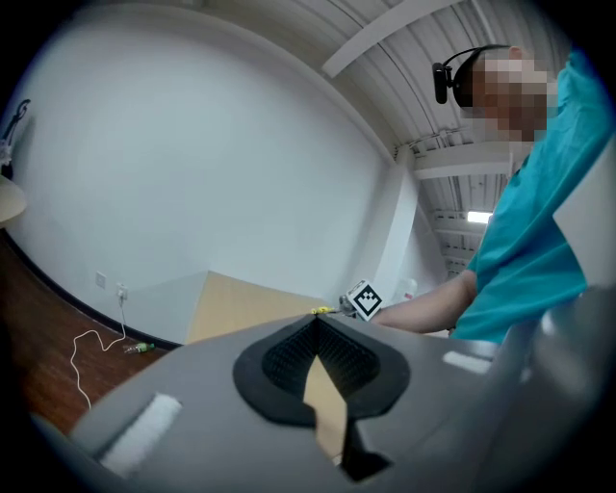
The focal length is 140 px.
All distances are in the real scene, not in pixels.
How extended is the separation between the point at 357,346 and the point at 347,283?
1.552 meters

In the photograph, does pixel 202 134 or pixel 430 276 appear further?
pixel 430 276

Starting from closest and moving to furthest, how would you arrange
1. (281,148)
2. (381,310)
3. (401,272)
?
(381,310), (281,148), (401,272)

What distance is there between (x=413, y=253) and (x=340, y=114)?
2.471 meters

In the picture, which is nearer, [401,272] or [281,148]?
[281,148]

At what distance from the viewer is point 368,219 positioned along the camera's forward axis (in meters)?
1.559

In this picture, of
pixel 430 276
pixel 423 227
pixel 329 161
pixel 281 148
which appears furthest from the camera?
pixel 430 276

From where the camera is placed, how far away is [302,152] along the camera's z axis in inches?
42.07

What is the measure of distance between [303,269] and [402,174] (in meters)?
1.586

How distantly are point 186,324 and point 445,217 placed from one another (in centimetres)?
440.9

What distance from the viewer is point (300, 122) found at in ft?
3.325

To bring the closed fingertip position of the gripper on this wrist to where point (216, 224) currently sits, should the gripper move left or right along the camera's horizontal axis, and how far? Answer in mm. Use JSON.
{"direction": "left", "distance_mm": 609}

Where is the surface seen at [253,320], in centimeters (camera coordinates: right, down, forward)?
(-23.7, 31.7, 54.8)

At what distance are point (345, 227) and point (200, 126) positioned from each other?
142.7 cm

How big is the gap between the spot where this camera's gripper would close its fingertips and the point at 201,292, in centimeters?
68.6

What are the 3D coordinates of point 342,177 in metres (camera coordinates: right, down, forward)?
(0.308, -0.647, 1.311)

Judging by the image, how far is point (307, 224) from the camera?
3.877 ft

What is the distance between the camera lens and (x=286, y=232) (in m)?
1.096

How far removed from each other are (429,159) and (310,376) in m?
2.421

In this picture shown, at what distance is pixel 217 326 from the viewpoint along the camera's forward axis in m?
0.404

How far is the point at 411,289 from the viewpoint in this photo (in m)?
1.669

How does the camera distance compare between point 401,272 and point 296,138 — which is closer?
point 296,138

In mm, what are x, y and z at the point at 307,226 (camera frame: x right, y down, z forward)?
(-21, -147, 1184)

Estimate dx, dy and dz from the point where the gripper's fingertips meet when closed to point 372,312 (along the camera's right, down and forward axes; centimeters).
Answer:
(12.6, 9.4, 17.6)

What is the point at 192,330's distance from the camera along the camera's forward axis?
0.324 m

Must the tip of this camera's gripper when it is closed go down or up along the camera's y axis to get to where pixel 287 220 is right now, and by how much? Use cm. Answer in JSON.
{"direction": "up", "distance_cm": 23.4}

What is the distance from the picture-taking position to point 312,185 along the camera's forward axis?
1157 mm
